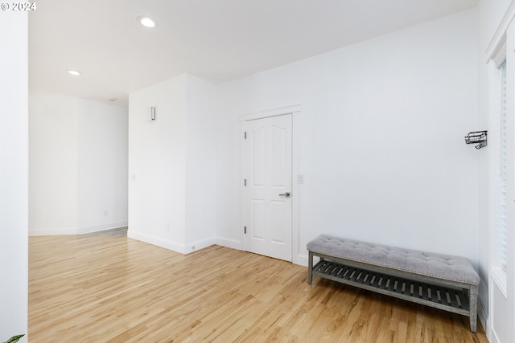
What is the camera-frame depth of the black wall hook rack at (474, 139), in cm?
202.0
